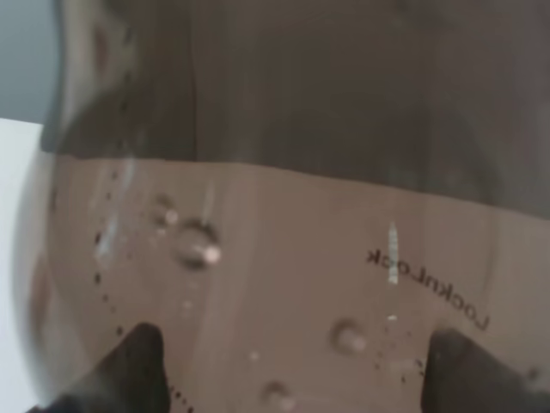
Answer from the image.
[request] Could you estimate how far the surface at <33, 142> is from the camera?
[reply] From the lens, the surface at <33, 142> is about 14.0 in away.
